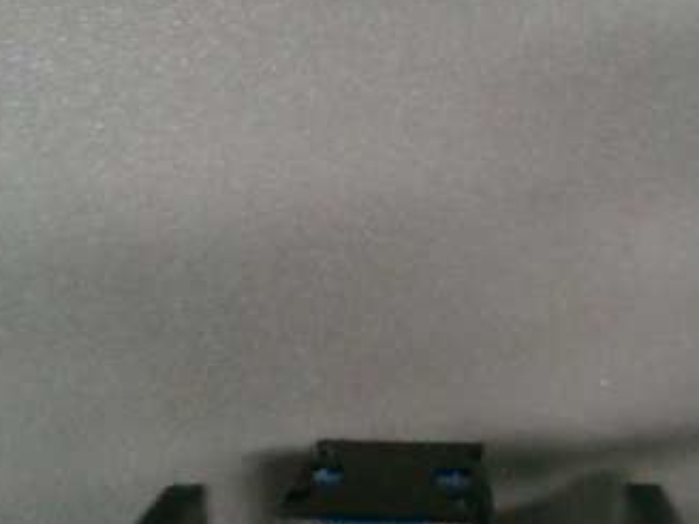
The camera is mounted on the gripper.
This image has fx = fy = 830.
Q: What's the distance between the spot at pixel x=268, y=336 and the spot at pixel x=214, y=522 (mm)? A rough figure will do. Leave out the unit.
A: 41
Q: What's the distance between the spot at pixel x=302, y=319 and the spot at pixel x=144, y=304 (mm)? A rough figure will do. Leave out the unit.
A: 30
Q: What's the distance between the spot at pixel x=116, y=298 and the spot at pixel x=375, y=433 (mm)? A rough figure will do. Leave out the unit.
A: 55
